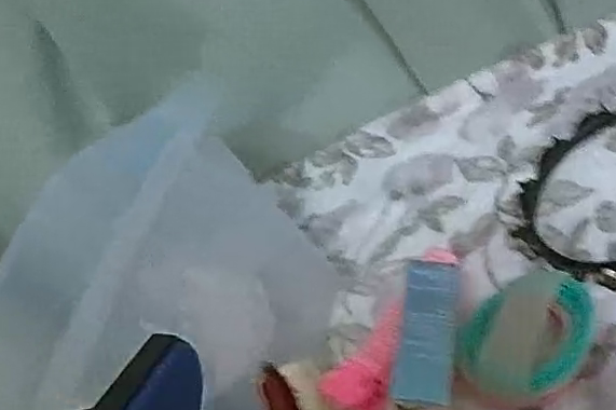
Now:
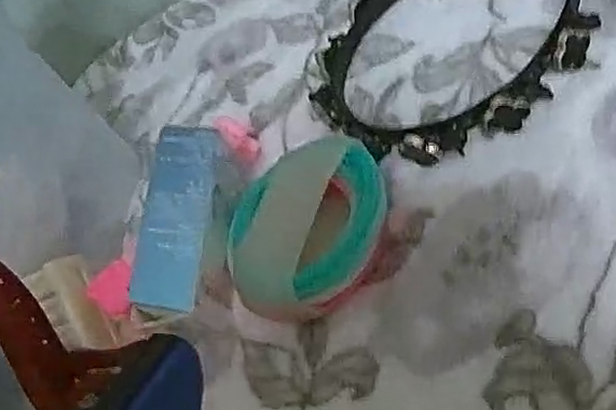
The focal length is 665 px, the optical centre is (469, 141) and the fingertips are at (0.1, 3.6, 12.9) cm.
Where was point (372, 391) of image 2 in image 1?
out of view
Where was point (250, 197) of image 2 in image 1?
[478, 316]
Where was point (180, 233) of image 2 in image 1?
[435, 345]
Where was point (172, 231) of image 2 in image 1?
[427, 344]
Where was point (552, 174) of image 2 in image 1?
out of view
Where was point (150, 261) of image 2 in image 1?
[409, 367]
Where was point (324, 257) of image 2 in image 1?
[550, 362]
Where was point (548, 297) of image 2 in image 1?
out of view
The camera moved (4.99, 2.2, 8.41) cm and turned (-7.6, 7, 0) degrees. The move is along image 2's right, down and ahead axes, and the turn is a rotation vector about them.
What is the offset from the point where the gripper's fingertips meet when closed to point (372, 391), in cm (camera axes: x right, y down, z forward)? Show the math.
In image 1: out of view, so can't triangulate
Depth ≈ 20.4 cm
Right of the camera ≈ -3.2 cm
Down from the camera ≈ 8.1 cm
Offset = (right, down, depth) − fingertips = (-3.2, 8.1, 20.4) − (0.1, 3.6, 12.9) = (-3.3, 4.5, 7.5) cm
Would the fingertips close on that exact spot? no
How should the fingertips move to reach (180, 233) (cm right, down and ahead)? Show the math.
In image 1: (435, 345)
Lens distortion: too large to triangulate
Depth ≈ 22.1 cm
Right of the camera ≈ -10.4 cm
Down from the camera ≈ 3.3 cm
Offset = (right, down, depth) − fingertips = (-10.4, 3.3, 22.1) − (0.1, 3.6, 12.9) = (-10.5, -0.3, 9.2) cm
Would the fingertips close on that exact spot? no
